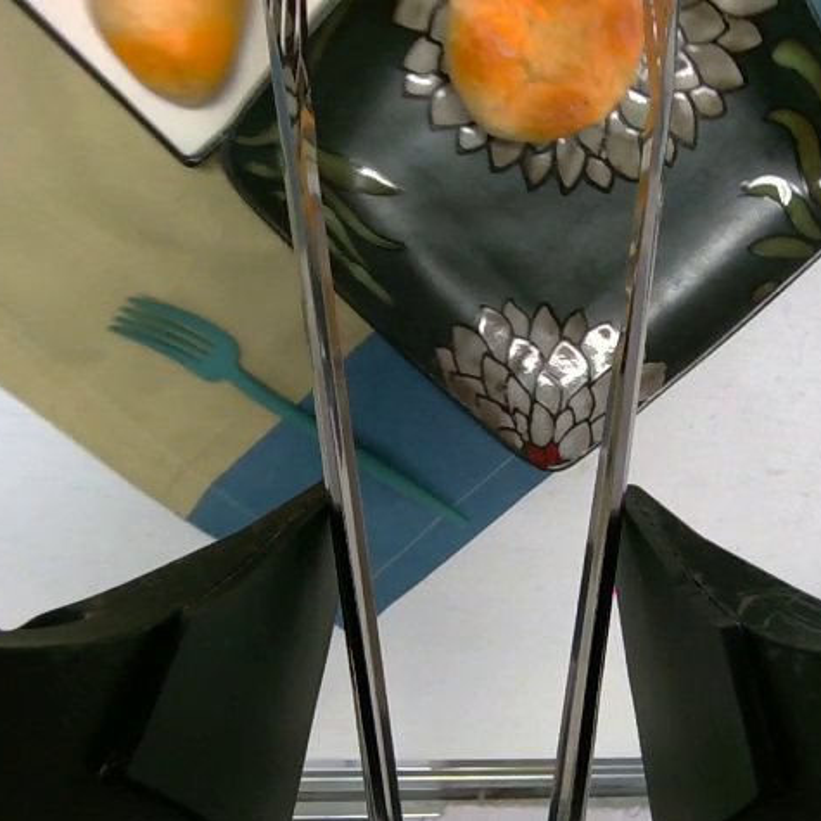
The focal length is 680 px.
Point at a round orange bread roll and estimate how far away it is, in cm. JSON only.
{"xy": [541, 63], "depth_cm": 21.7}
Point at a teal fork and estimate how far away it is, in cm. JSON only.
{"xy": [196, 343], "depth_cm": 28.3}
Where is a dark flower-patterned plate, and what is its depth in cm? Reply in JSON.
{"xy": [721, 208], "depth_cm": 27.7}
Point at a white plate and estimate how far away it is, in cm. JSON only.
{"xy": [189, 125], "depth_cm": 23.0}
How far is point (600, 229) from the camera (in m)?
0.278
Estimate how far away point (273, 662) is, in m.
0.103
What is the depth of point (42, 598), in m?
0.328
